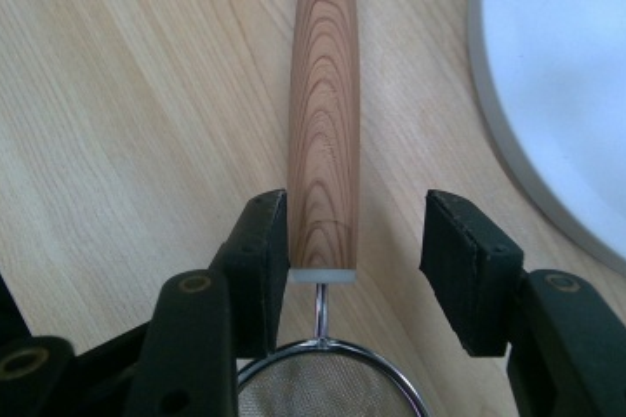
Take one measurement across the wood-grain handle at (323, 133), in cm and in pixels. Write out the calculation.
Real span ≈ 2.3 cm
Endpoints: (290, 133), (358, 135)
Span in pixels = √((358 − 290)² + (135 − 133)²) = 68 px
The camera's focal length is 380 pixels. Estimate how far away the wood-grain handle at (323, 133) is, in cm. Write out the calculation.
Depth = focal length × real span / span in pixels = 380 × 2.3 / 68 = 12.9 cm
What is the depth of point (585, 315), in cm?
6.0
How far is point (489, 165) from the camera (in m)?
0.137
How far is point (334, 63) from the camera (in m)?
0.125
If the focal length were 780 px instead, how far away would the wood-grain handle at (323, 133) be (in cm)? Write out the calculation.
Depth = focal length × real span / span in pixels = 780 × 2.3 / 68 = 26.4 cm
